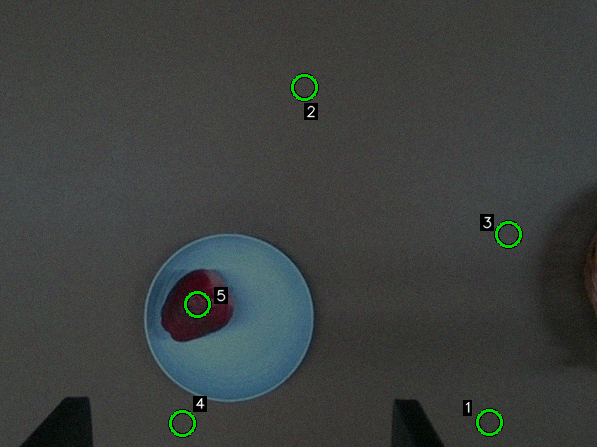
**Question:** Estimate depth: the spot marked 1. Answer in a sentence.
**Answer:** That's 64.1 cm.

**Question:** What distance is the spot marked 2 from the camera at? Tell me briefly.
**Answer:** About 62.5 cm.

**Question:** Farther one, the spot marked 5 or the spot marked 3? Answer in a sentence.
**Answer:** It would be the spot marked 3.

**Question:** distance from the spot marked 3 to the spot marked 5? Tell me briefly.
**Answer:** Looks like 39.1 cm.

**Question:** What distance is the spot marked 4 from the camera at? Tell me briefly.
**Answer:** Approximately 60.8 cm.

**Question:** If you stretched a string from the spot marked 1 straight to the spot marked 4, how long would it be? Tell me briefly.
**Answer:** Just about 38.3 cm.

